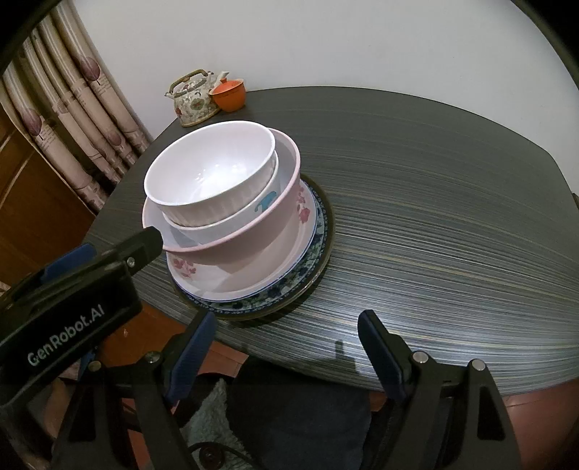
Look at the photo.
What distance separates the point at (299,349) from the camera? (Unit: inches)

7.4 inches

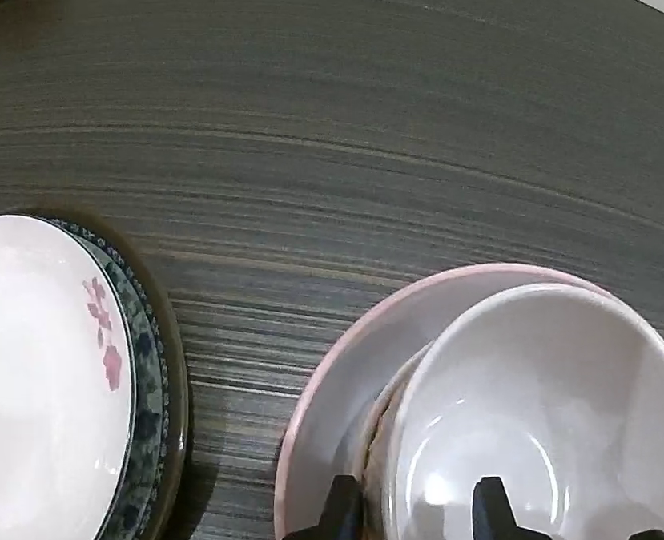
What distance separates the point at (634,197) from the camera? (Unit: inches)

10.5 inches

